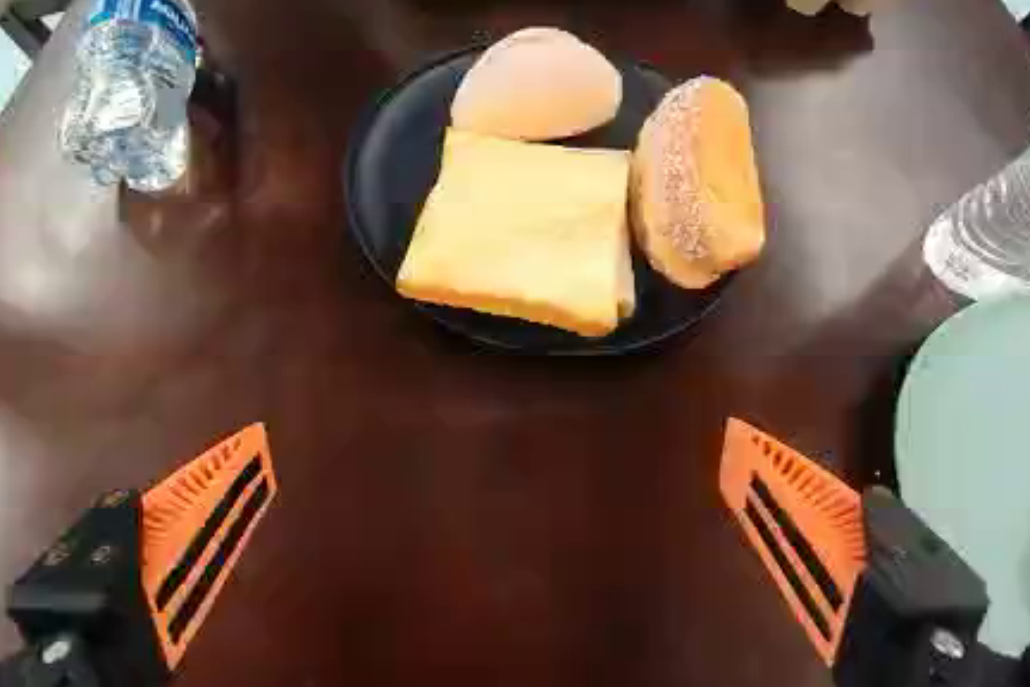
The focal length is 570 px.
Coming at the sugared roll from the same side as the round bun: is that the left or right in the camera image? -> Left.
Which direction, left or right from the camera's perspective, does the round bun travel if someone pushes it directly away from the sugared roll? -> Left.
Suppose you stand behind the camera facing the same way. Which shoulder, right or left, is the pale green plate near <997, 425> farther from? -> Left.
